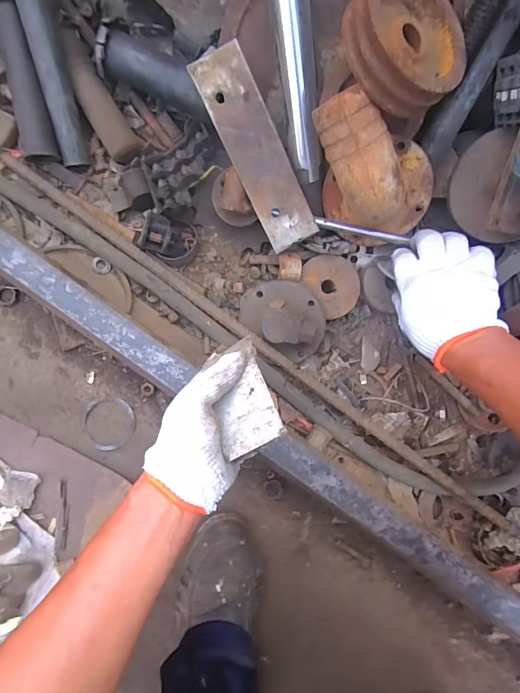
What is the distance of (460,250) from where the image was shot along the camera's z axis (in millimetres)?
400

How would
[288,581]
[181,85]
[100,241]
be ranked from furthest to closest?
1. [288,581]
2. [100,241]
3. [181,85]

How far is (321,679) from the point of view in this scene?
20.55 inches

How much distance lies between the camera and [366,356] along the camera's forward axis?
19.89 inches

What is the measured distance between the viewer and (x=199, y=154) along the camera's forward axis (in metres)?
0.457

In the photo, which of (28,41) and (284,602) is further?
(284,602)

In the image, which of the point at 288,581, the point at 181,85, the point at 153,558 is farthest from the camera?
the point at 288,581

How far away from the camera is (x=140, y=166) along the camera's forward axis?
0.481 m

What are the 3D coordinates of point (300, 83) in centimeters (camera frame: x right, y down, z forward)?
(4.3, -28.0, 39.3)

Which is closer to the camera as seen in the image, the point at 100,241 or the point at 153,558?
the point at 153,558

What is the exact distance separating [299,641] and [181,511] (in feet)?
1.263

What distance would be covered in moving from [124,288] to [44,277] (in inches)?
3.78

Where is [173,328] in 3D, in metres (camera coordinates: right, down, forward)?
(-0.115, -0.024, 0.492)

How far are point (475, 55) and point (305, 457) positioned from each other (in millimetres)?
449

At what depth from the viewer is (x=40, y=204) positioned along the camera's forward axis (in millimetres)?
462

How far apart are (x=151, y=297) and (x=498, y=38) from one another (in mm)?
462

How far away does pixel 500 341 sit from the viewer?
1.100ft

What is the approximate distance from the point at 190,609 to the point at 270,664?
0.175 m

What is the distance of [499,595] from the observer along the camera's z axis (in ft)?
1.416

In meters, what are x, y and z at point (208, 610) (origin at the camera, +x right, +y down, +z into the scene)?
(-0.063, 0.320, 0.449)

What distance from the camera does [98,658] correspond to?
253 millimetres

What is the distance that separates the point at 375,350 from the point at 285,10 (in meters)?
0.389
